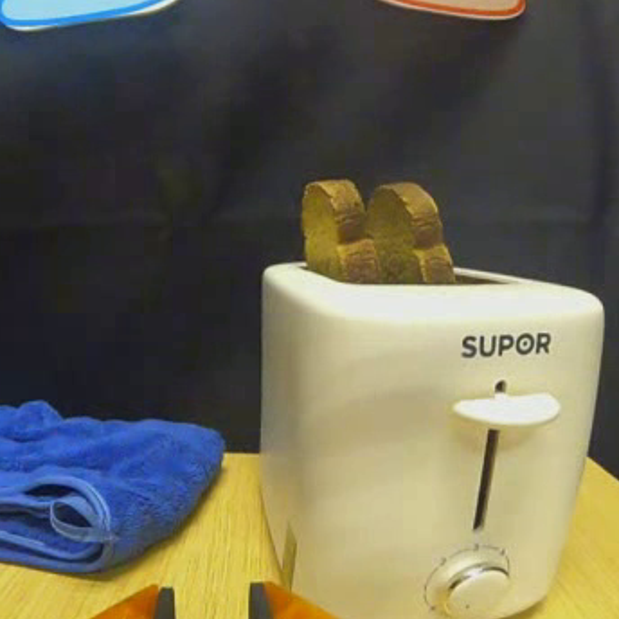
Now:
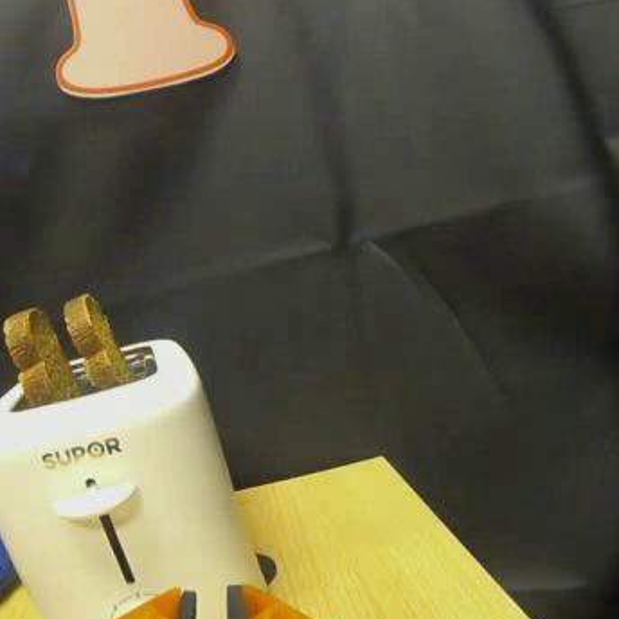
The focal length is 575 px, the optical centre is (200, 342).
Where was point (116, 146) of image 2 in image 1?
[397, 57]
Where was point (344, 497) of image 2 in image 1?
hidden
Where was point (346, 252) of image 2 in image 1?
[598, 230]
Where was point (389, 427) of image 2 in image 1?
hidden
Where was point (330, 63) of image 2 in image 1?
[611, 47]
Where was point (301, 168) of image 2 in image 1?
[574, 135]
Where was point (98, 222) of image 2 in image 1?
[372, 127]
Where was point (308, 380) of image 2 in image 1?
hidden
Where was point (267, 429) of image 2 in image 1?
hidden
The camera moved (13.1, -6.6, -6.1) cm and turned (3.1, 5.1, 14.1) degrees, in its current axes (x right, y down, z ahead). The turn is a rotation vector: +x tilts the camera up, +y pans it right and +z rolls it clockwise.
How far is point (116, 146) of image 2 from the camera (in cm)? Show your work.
Match in image 1: (397, 57)
Lens distortion: too large to triangulate
Depth ≈ 45.3 cm
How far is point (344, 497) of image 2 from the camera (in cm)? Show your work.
Match in image 1: hidden, so can't triangulate
Depth ≈ 42.5 cm
